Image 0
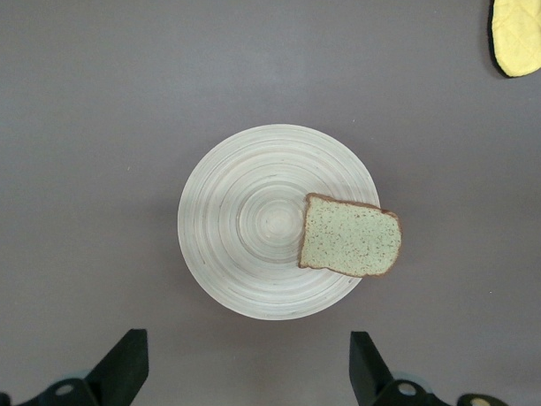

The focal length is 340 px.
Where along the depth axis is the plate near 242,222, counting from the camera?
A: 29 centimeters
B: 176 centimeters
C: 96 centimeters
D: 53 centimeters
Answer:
D: 53 centimeters
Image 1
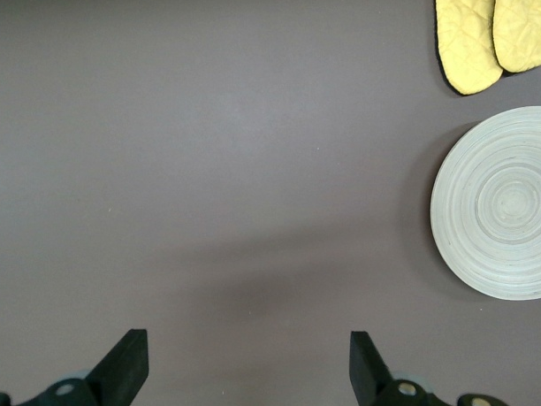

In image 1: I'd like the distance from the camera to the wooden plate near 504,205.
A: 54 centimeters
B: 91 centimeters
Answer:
A: 54 centimeters
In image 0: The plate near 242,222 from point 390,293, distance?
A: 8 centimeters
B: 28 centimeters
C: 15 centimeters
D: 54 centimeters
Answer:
B: 28 centimeters
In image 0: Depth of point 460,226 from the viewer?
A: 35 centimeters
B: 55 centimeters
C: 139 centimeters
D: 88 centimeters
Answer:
B: 55 centimeters
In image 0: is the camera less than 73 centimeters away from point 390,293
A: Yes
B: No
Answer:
A: Yes
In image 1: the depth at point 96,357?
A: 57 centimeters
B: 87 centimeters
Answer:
A: 57 centimeters
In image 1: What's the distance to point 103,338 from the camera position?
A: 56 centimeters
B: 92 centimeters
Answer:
A: 56 centimeters
